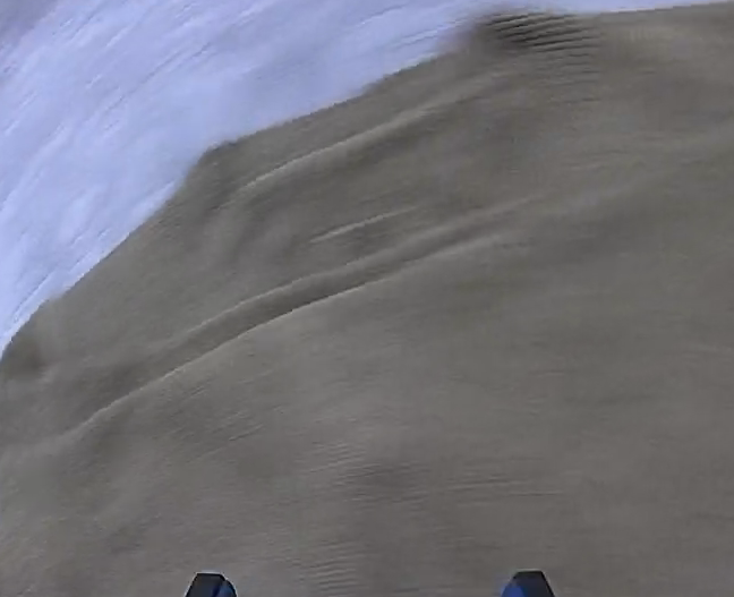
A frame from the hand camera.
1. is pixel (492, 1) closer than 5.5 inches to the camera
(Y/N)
N
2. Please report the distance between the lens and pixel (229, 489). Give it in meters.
Looks like 0.212 meters.
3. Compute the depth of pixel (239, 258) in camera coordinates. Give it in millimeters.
Maybe 249 millimeters.
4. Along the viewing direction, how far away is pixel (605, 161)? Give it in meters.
Estimated at 0.190 meters.
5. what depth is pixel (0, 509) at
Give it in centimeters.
Roughly 27.9 centimeters.
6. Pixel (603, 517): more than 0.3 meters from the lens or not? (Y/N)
N
